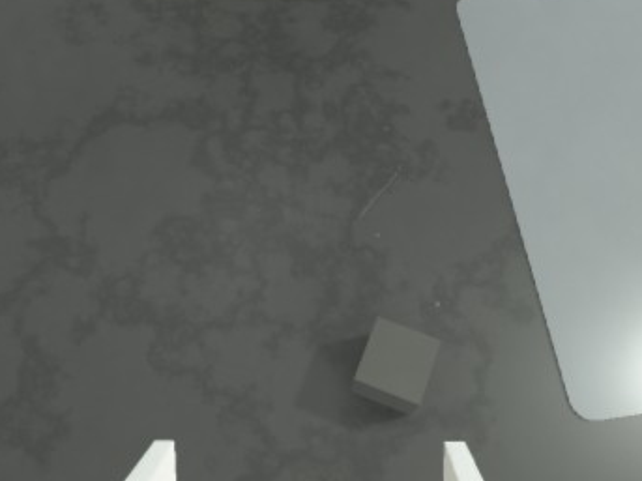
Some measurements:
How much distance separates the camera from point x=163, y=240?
Its depth is about 11.7 in.
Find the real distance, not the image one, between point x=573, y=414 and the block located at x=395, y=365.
That's roughly 3.5 in.
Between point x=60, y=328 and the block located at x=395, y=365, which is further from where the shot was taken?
That's point x=60, y=328.
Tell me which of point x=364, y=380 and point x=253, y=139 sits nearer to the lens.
Point x=364, y=380 is the nearer one.
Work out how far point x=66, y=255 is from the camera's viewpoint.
About 11.5 in.
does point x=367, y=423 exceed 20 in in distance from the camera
No
